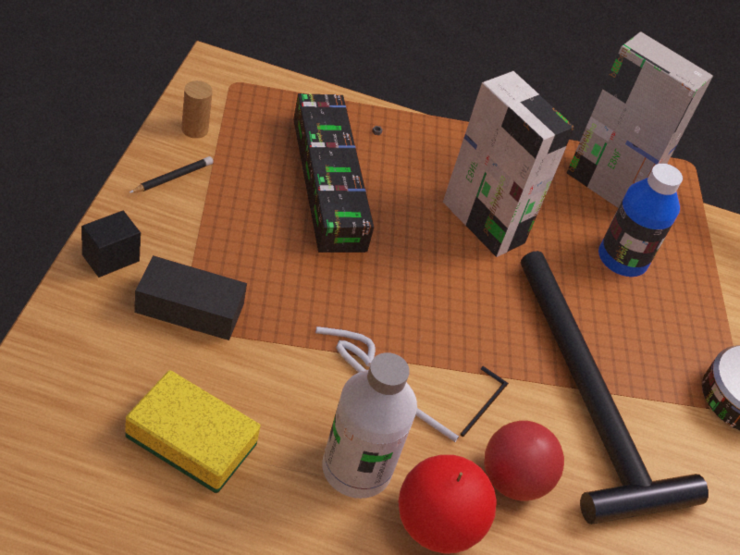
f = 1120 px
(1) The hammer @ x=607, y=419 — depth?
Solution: 99.7 centimetres
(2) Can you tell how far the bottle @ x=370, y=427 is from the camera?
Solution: 85.3 centimetres
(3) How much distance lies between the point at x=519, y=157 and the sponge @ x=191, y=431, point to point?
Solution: 39.8 centimetres
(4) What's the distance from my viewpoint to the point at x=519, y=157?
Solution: 105.2 centimetres
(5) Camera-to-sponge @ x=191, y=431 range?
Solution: 90.5 centimetres
